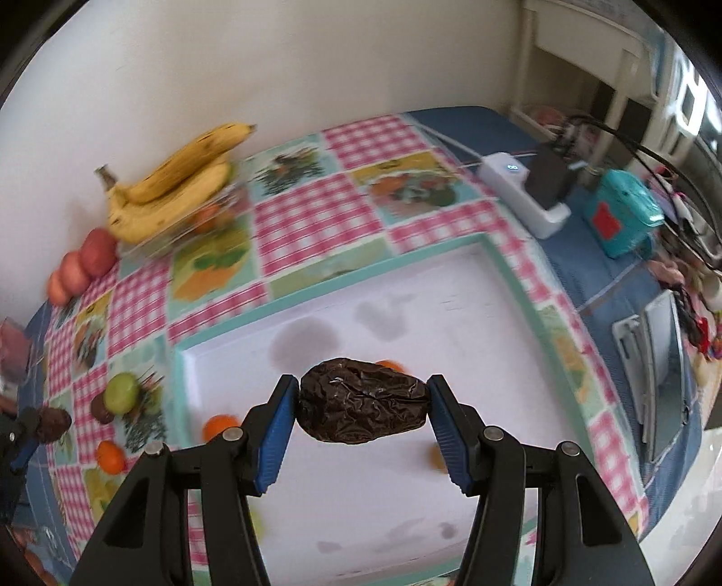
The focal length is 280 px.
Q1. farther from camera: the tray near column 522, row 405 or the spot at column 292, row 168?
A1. the spot at column 292, row 168

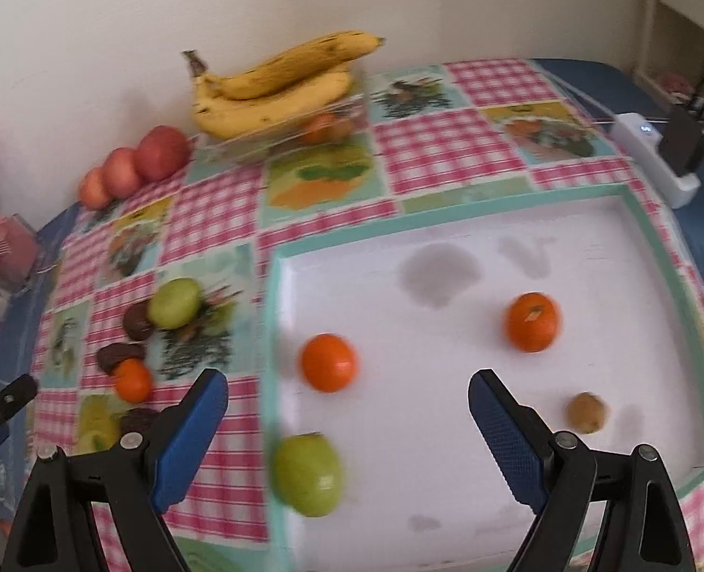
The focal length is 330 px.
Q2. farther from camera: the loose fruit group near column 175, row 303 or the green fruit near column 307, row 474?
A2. the loose fruit group

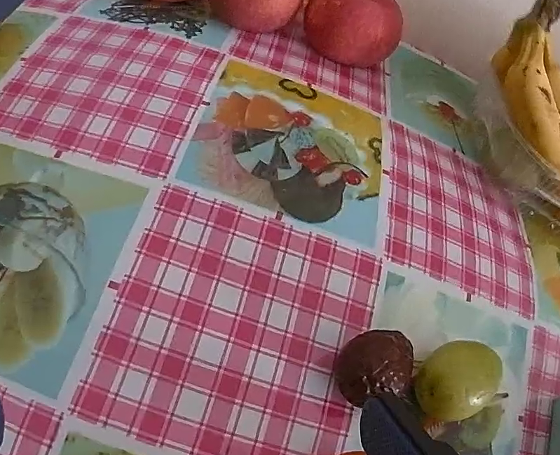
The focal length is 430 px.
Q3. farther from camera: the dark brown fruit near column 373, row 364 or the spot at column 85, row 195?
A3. the spot at column 85, row 195

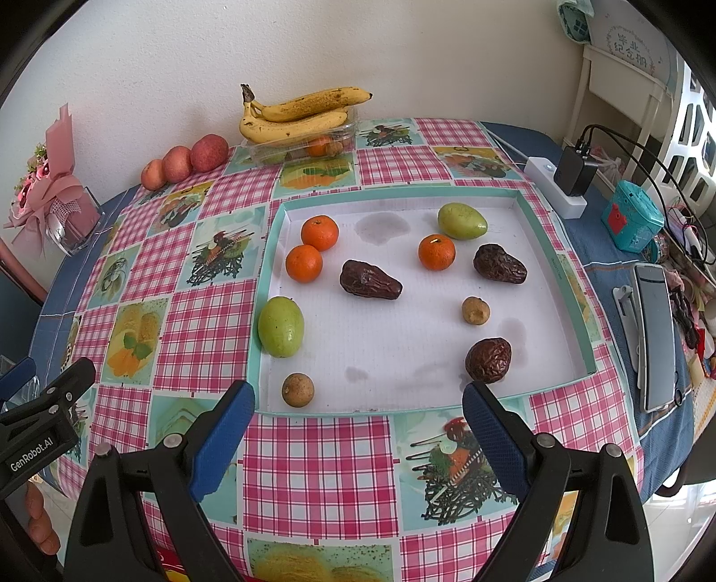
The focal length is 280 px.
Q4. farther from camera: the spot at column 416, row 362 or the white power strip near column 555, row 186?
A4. the white power strip near column 555, row 186

